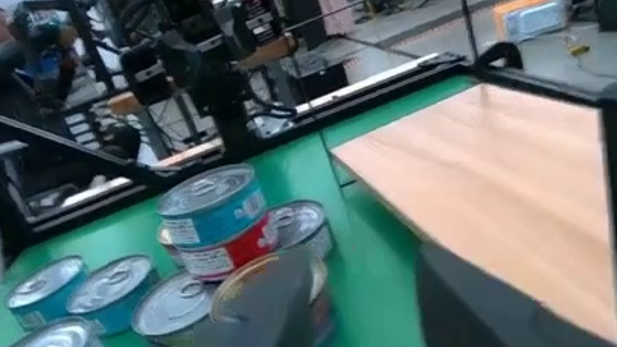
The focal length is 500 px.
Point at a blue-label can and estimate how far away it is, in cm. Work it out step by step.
Location: (212, 206)
Endpoints: (165, 226), (260, 188)
Span in pixels = √((260 - 165)² + (226 - 188)²) = 102 px
Physical span ≈ 7.9 cm
Distance = focal length × physical span / span in pixels = 500 × 7.9 / 102 = 38.7 cm
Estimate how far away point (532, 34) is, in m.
3.536
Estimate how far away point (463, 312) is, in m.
0.078
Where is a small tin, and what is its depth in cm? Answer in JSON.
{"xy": [38, 296], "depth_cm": 49.1}
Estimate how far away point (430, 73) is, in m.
0.793
